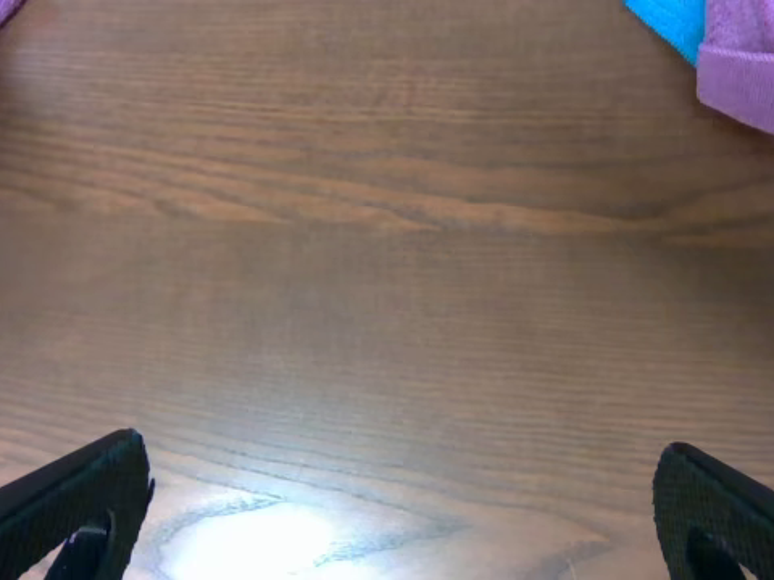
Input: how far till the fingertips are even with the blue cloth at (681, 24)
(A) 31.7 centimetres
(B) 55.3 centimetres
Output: (A) 31.7 centimetres
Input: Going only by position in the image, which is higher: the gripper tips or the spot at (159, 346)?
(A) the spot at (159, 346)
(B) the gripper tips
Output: (A) the spot at (159, 346)
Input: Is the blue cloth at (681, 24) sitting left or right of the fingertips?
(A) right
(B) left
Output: (A) right
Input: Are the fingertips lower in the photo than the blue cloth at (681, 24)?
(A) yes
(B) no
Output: (A) yes
